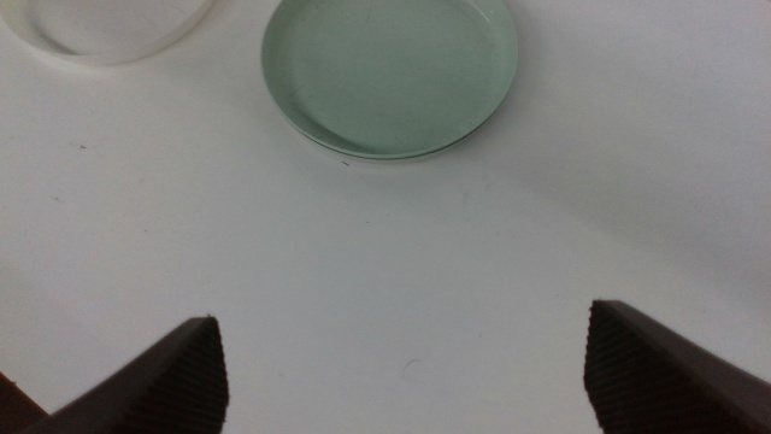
Query: In the end effector frame, what up/down move lines me up with the green bowl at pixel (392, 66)?
Result: 3.8 cm up
Query: Measure the sideways offset of the green bowl from the jaws.
Result: 0.2 cm to the left
Query: Robot self-check: advance 81 cm in gripper direction; still short of the green bowl? Answer yes or no.
Result: no
